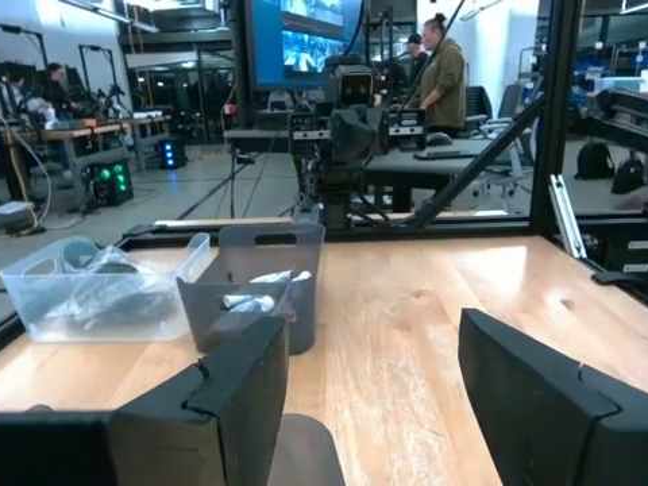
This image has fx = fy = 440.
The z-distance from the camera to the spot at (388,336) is 0.467m.
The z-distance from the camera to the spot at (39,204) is 4.045m.
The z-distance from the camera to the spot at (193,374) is 0.071m.
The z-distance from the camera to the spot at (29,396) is 0.401m.
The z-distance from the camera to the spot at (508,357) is 0.080m.
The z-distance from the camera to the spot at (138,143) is 4.875m.
